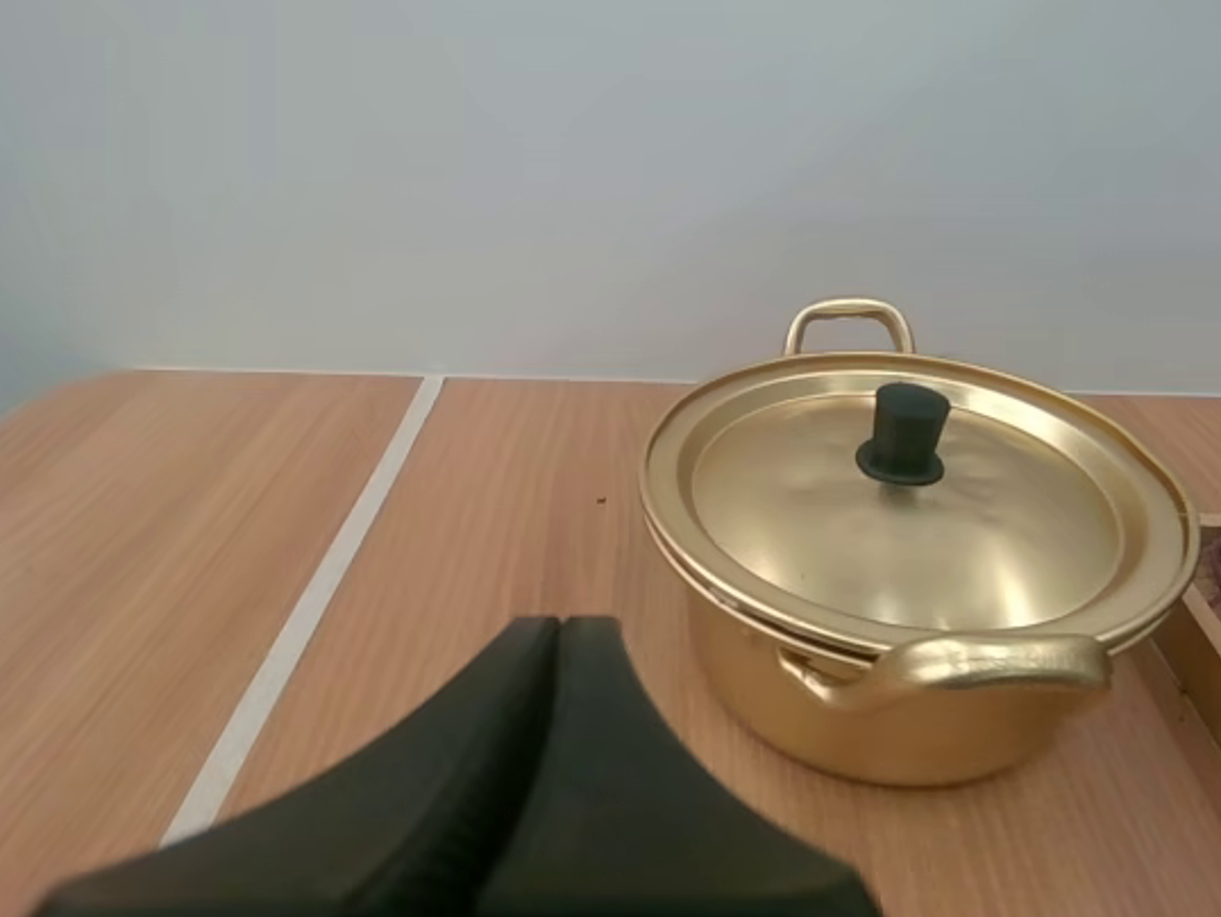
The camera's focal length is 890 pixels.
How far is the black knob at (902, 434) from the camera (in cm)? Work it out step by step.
Physical span ≈ 3.2 cm
Edges: (897, 483), (908, 382)
Span in the image = √((908 - 897)² + (483 - 382)²) = 102 px
Distance = focal length · physical span / span in the image = 890 · 3.2 / 102 = 27.9 cm
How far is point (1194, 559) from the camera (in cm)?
24.1
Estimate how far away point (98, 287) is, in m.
0.485
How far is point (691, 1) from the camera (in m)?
0.400
